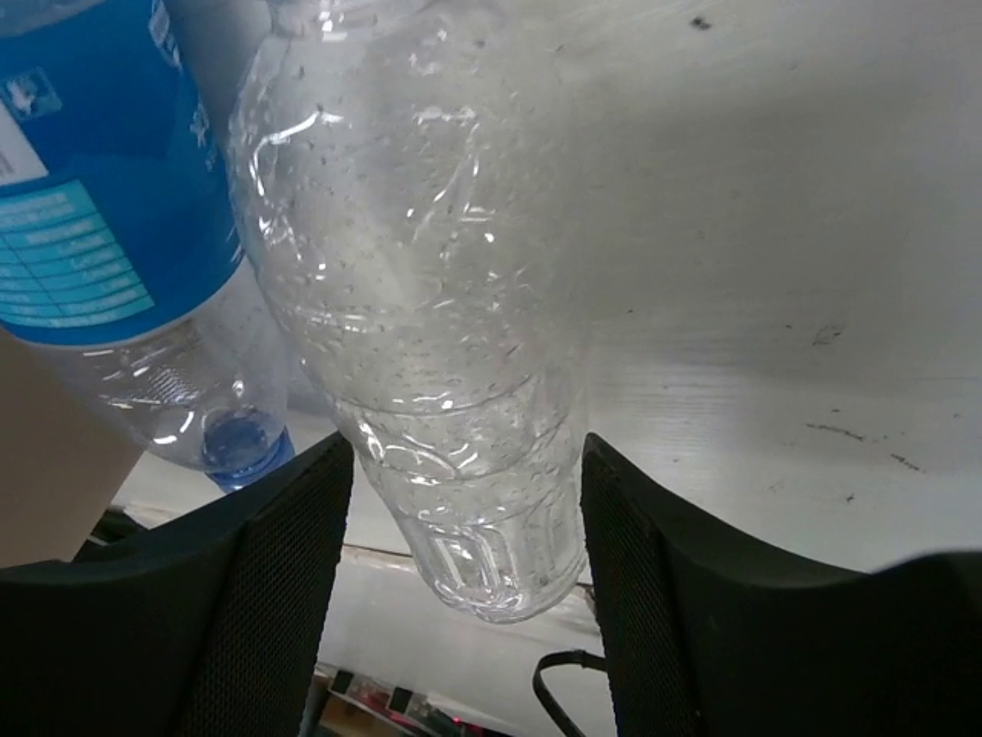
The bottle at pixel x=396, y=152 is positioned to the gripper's left.
